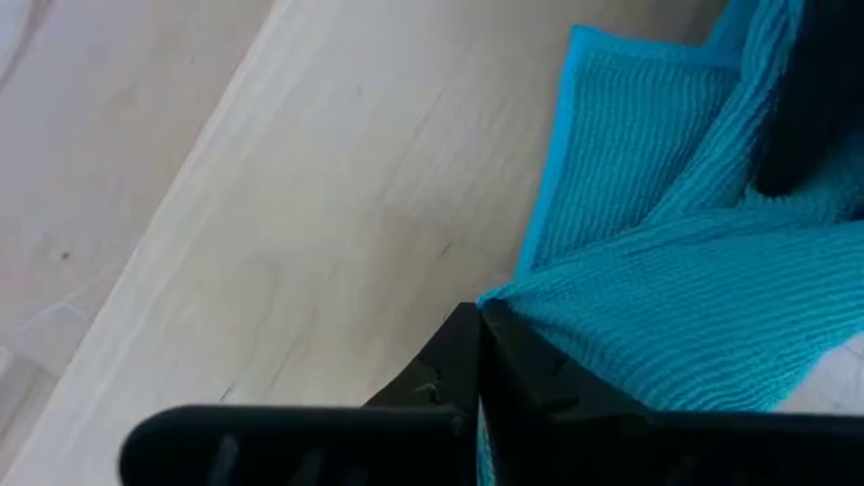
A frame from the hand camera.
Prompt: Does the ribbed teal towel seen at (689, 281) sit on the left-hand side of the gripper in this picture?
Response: no

